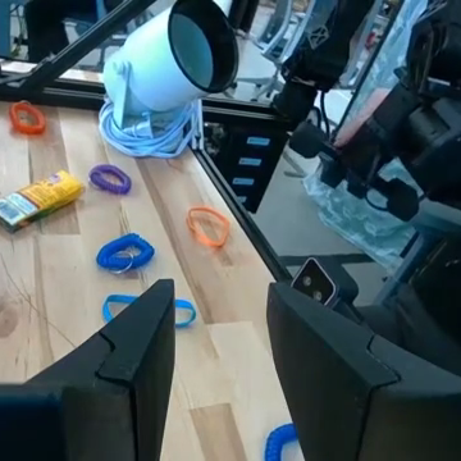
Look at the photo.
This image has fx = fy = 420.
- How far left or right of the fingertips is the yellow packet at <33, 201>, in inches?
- 6.1 inches to the left
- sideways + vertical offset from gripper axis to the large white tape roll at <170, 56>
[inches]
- 1.0 inches to the left, 3.3 inches up
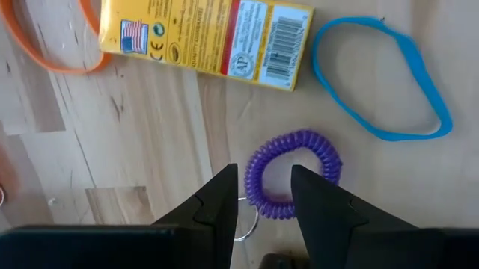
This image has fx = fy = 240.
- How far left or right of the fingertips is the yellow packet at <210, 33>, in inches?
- 0.9 inches to the left
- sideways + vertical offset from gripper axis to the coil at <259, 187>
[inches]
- 0.0 inches to the left, 0.6 inches down
